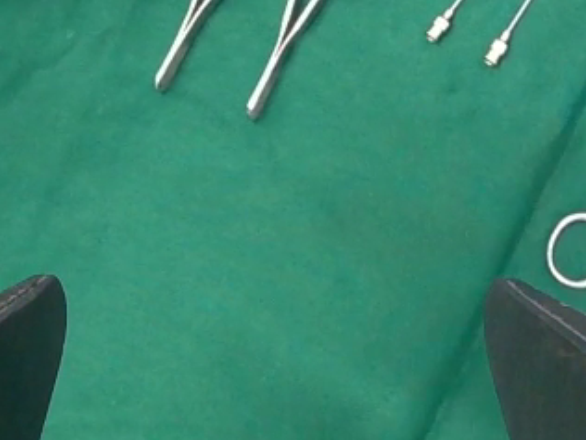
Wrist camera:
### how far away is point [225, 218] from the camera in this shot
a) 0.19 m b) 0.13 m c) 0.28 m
c)

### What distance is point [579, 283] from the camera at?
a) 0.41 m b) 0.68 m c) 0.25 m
c)

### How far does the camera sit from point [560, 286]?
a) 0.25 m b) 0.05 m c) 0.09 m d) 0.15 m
a)

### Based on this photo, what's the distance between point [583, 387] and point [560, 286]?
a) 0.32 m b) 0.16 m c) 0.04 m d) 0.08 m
b)

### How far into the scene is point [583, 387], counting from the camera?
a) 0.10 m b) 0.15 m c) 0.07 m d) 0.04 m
a)

